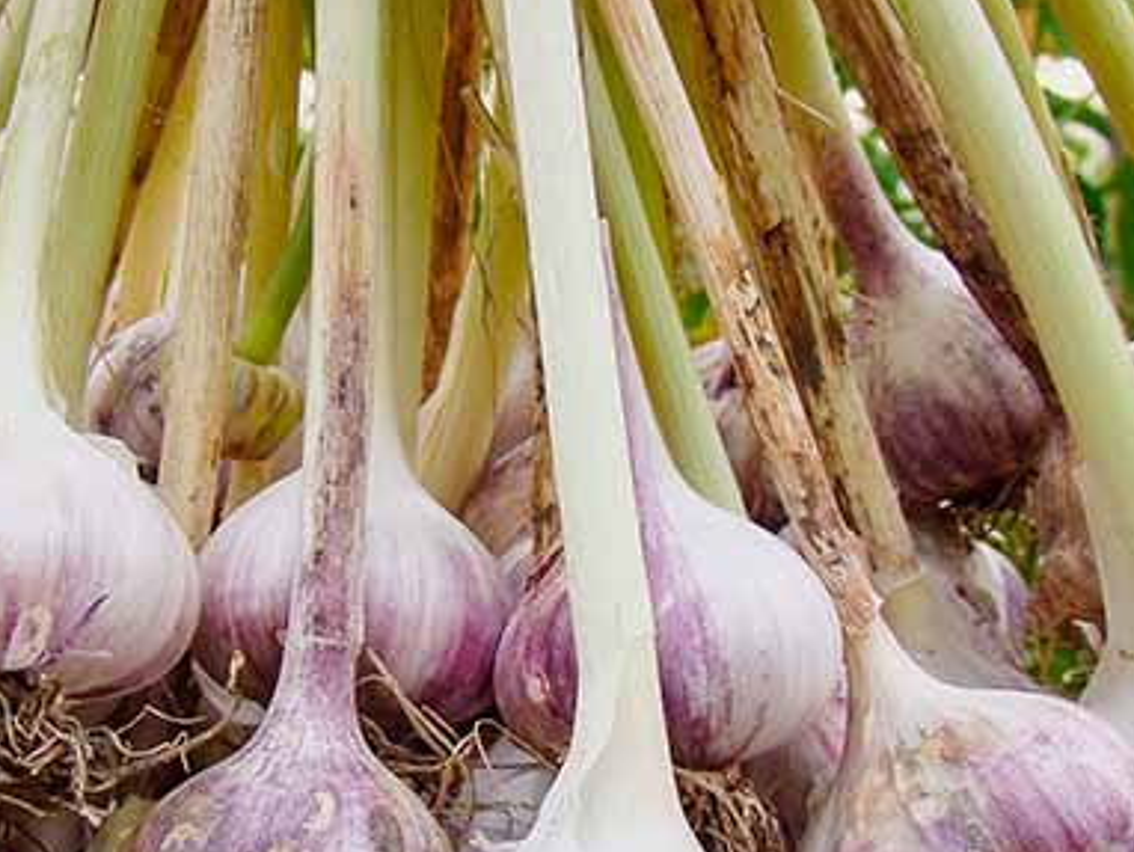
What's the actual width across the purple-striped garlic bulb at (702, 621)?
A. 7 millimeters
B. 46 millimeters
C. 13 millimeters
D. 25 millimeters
B.
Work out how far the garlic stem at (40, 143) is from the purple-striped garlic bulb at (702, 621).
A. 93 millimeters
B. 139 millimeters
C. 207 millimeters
B.
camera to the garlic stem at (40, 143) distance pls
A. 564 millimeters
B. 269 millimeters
A.
